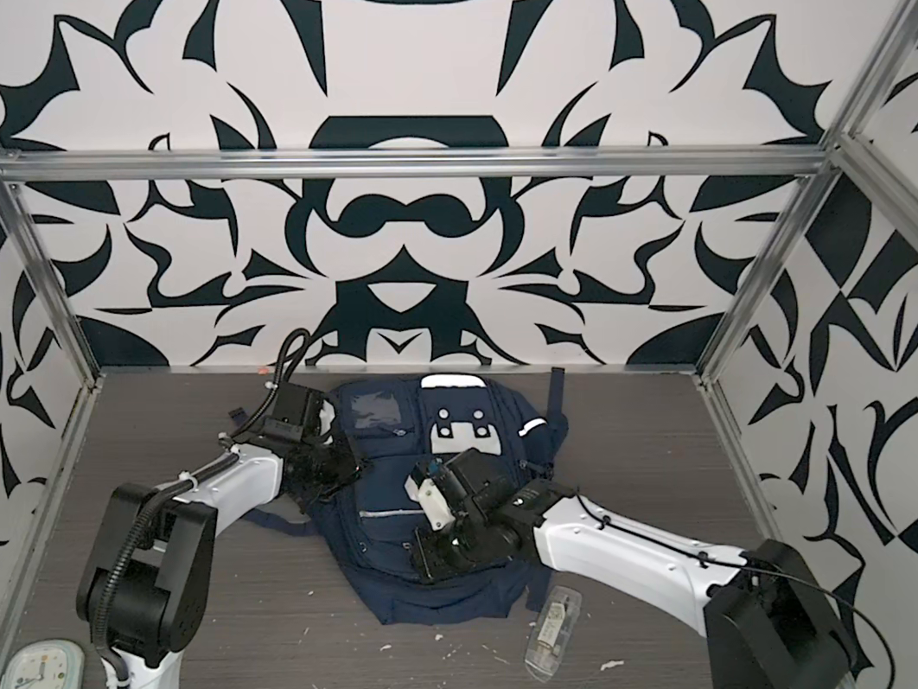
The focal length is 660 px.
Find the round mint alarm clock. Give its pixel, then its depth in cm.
(46, 671), 85.3 cm
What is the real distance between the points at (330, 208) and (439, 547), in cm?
57.2
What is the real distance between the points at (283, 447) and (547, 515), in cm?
30.5
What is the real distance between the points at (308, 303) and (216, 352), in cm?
21.6
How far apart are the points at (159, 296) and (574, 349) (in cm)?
78.1
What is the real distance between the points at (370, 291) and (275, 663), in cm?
64.4
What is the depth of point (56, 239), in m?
1.067
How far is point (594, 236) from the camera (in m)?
1.077
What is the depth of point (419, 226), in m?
1.066
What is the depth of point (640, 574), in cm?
55.2
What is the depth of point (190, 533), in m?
0.545
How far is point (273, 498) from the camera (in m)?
0.737
